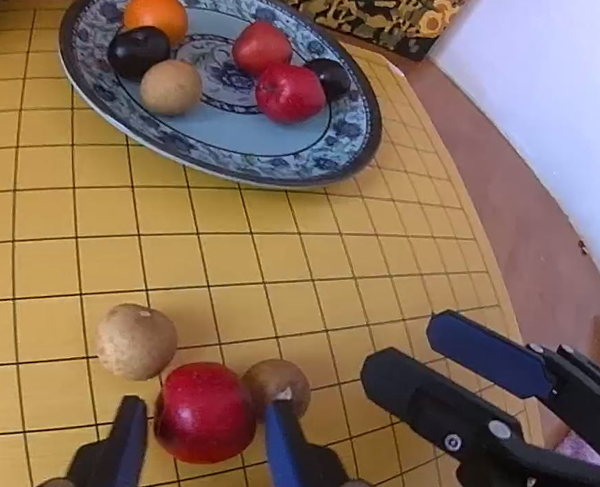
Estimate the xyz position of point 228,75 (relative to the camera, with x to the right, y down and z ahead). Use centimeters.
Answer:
(-3.4, -9.1, 21.4)

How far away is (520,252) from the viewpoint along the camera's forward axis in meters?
0.310

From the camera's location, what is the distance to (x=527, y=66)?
35.5 centimetres

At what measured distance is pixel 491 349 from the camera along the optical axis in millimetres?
159

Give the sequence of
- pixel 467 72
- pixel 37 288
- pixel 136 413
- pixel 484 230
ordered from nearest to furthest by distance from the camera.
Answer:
pixel 136 413 → pixel 37 288 → pixel 484 230 → pixel 467 72

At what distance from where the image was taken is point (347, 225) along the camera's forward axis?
8.19 inches

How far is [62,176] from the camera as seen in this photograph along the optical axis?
0.477 ft

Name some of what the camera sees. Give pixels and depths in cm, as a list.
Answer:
- red apple (207, 414): 10.4 cm
- small brown fruit (277, 382): 12.7 cm
- blue-patterned plate (349, 154): 21.4 cm
- tan round fruit (135, 342): 11.1 cm

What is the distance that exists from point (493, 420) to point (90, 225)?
0.485 ft

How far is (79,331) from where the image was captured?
0.403 feet

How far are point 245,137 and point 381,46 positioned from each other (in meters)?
0.231

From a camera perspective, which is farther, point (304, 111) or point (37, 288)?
point (304, 111)

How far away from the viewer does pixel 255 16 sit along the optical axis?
25.4cm

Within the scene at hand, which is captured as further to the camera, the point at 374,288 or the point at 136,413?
the point at 374,288

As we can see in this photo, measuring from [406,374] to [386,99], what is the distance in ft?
0.747

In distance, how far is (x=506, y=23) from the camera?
0.341m

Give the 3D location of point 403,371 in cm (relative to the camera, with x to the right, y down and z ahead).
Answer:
(3.2, 3.7, 12.1)
